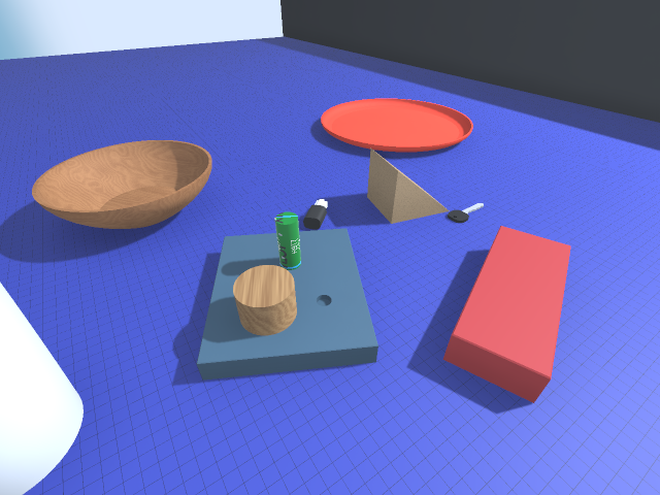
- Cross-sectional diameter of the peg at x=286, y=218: 0.017 meters
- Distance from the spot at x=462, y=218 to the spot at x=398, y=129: 0.268 meters
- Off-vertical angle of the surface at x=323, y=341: 90°
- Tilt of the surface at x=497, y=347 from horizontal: 1°
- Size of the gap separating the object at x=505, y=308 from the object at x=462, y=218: 0.046 meters
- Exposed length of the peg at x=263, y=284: 0.027 meters
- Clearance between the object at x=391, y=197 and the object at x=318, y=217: 0.053 meters
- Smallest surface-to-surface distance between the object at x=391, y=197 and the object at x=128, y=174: 0.167 meters
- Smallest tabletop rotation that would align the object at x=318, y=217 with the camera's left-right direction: 76°
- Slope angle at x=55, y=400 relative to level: 87°
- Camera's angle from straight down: 52°
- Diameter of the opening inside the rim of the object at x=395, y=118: 0.242 meters
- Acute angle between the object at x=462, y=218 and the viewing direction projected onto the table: 55°
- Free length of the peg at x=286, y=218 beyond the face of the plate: 0.044 meters
